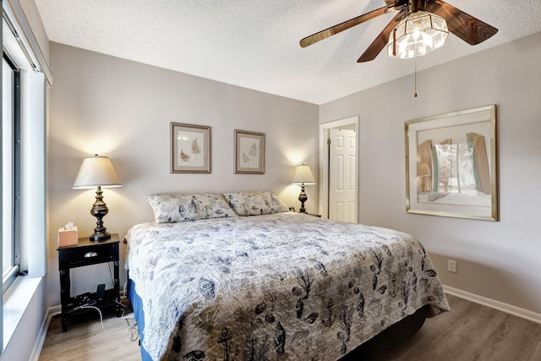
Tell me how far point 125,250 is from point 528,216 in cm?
374

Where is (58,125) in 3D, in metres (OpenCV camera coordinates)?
(-1.91, -0.50, 2.32)

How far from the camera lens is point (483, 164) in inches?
96.7

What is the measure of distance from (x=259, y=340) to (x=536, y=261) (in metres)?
2.57

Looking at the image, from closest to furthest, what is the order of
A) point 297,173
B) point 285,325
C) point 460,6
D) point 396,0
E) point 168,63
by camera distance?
point 285,325 < point 396,0 < point 460,6 < point 168,63 < point 297,173

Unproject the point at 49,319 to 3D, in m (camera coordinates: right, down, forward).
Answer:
(-1.84, 1.15, 2.14)

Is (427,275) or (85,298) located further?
(85,298)

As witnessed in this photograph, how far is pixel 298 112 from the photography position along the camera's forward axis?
4.02 meters

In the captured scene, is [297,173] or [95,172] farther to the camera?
[297,173]

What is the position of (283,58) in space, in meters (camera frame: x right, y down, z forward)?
(0.13, -1.24, 2.63)

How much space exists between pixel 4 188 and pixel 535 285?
415 centimetres

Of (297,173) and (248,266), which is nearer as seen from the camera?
(248,266)

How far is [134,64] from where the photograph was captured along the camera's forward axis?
2.69 meters

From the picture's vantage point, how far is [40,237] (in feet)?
6.29

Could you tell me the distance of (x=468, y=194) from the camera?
255 cm

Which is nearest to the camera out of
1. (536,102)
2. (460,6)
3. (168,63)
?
(460,6)

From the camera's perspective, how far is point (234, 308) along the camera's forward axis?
38.3 inches

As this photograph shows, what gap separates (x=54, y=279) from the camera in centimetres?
229

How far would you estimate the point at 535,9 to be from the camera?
1879mm

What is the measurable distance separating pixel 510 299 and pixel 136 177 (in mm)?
3736

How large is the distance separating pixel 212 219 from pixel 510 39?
320 centimetres

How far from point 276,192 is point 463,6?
2.73m

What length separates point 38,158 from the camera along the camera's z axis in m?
1.94
